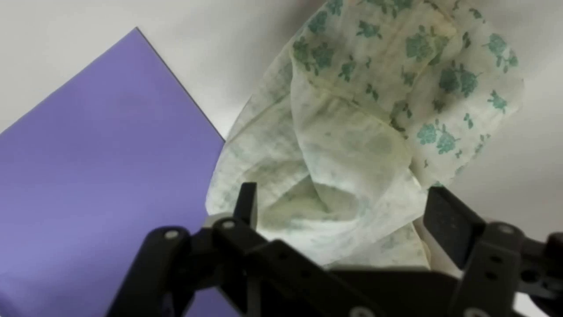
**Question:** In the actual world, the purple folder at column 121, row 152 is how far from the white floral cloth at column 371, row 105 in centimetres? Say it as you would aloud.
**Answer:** Seventeen centimetres.

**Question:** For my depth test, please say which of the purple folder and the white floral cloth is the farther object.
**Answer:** The purple folder.

